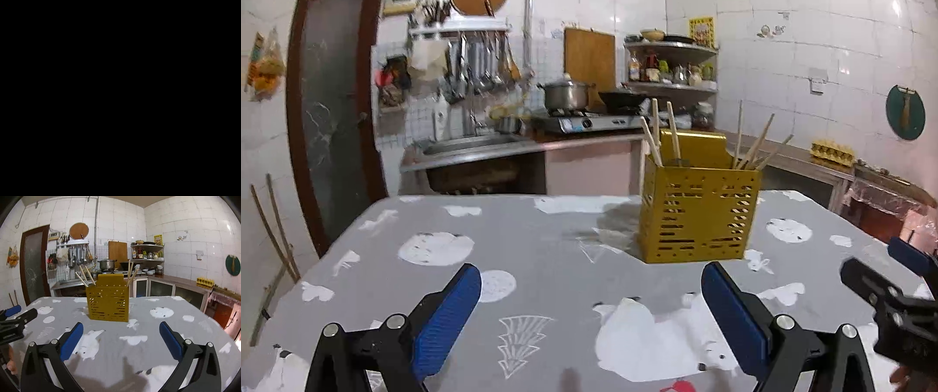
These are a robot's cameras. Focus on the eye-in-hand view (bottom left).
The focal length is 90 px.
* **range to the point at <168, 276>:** 157 cm
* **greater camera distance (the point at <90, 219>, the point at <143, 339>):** the point at <90, 219>
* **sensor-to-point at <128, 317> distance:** 35 cm
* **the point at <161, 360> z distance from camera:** 16 cm
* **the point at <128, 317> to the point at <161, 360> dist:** 21 cm
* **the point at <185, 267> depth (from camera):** 139 cm
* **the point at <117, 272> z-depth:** 136 cm
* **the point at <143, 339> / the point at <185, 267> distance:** 177 cm
